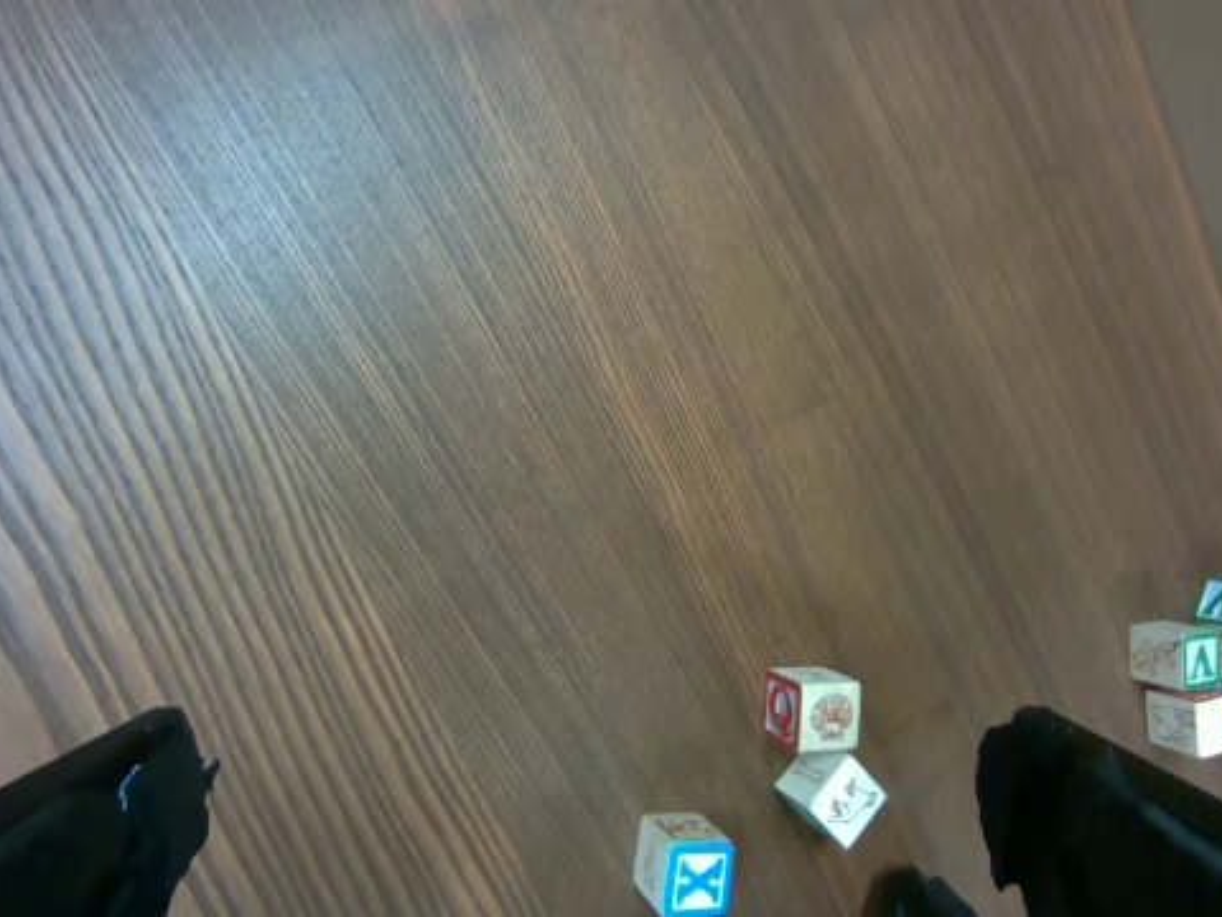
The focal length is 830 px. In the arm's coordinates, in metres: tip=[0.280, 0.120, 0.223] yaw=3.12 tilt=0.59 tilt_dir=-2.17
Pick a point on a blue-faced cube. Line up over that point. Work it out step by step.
Blue-faced cube: pixel (686, 862)
Spot straight below the gripper: (388, 559)
Offset right in the picture: about 0.115 m
Offset up in the picture: about -0.121 m
Picture right, in the arm's axes = (cos(yaw), sin(yaw)) = (cos(3.12), sin(3.12)) = (-1.000, 0.022)
Picture up, in the arm's axes = (-sin(yaw), cos(yaw)) = (-0.022, -1.000)
Move = offset right * picture right + offset up * picture up = 0.115 * (-1.000, 0.022) + (-0.121) * (-0.022, -1.000) = (-0.112, 0.124) m
Target = tip + move = (0.280, 0.120) + (-0.112, 0.124) = (0.168, 0.244) m
Distance to move = sqrt((-0.112)^2 + 0.124^2) = 0.167 m
Lined up already (within 0.02 m)? 0.167 >= 0.02, so no
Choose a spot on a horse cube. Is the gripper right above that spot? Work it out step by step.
Horse cube: pixel (826, 785)
Spot straight below the gripper: (388, 559)
Offset right in the picture: about 0.181 m
Offset up in the picture: about -0.098 m
Picture right, in the arm's axes = (cos(yaw), sin(yaw)) = (cos(3.12), sin(3.12)) = (-1.000, 0.022)
Picture up, in the arm's axes = (-sin(yaw), cos(yaw)) = (-0.022, -1.000)
Move = offset right * picture right + offset up * picture up = 0.181 * (-1.000, 0.022) + (-0.098) * (-0.022, -1.000) = (-0.179, 0.102) m
Target = tip + move = (0.280, 0.120) + (-0.179, 0.102) = (0.101, 0.222) m
Distance to move = sqrt((-0.179)^2 + 0.102^2) = 0.206 m
Lined up (within 0.02 m)? 0.206 >= 0.02, so no
